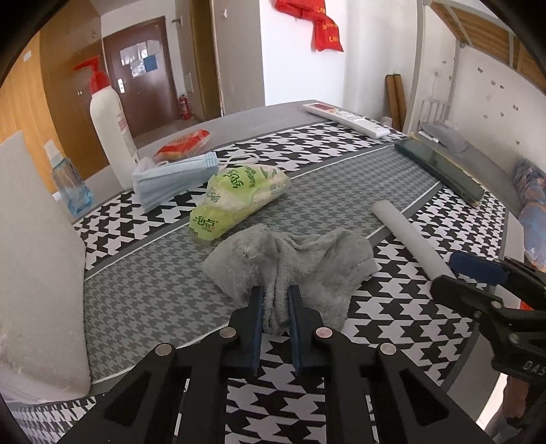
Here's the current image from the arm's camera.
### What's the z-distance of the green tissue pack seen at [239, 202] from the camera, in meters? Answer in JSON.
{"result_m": 0.146}

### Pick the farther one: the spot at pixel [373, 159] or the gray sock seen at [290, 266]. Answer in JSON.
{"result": "spot at pixel [373, 159]"}

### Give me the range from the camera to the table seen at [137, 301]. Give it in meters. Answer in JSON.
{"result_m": 0.131}

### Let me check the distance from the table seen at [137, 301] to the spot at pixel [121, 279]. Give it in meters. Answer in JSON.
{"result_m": 0.031}

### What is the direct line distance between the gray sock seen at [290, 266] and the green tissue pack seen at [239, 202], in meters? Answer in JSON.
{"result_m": 0.059}

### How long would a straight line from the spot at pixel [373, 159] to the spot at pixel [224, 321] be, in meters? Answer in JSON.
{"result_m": 0.263}

